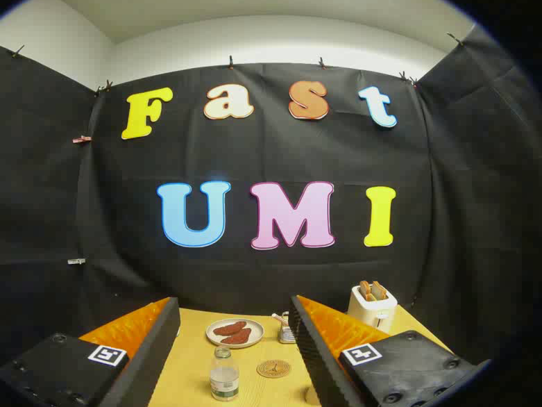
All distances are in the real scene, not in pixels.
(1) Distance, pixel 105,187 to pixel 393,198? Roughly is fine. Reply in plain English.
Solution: I get 1368 millimeters.
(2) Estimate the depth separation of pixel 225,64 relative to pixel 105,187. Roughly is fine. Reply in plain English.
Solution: About 133 millimeters.
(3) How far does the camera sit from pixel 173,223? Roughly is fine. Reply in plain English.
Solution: 871 millimeters.
